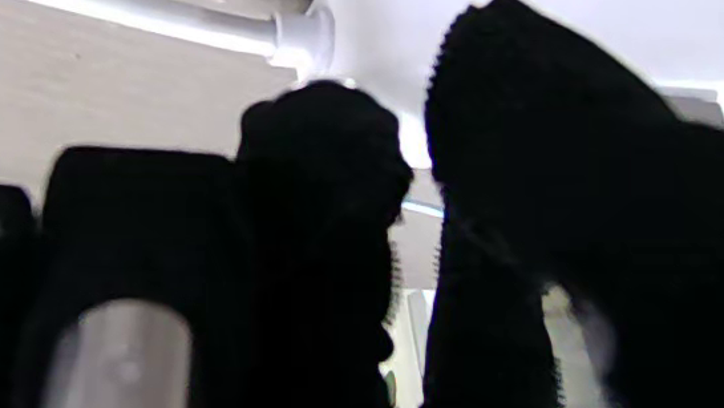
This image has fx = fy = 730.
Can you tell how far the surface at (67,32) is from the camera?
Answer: It's roughly 14.7 cm from the lens.
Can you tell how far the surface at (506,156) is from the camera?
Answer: It's roughly 8.2 cm from the lens.
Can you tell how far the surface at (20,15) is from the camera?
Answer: It's roughly 13.7 cm from the lens.
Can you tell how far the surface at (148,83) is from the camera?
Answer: It's roughly 18.0 cm from the lens.
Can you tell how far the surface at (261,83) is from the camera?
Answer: It's roughly 18.9 cm from the lens.
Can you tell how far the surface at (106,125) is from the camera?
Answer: It's roughly 20.4 cm from the lens.
